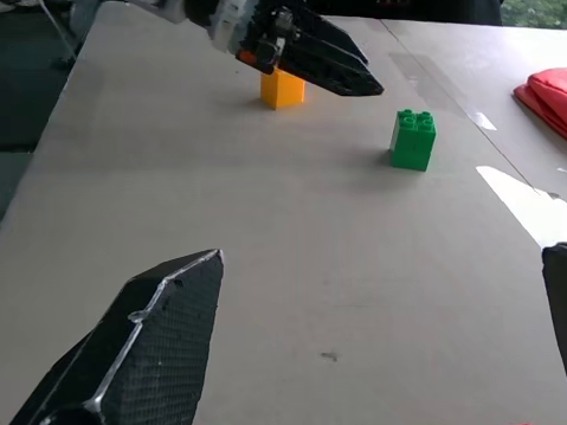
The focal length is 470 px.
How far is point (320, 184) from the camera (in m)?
0.36
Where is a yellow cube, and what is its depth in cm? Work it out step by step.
Position in the image: (282, 87)
Endpoints: (261, 89), (304, 89)
Apparent size = 304 − 261 = 43 px
Actual size ≈ 4.2 cm
Distance from the camera = focal length × actual size / apparent size = 470 × 4.2 / 43 = 45.9 cm
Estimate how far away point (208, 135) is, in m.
0.39
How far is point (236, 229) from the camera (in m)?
0.30
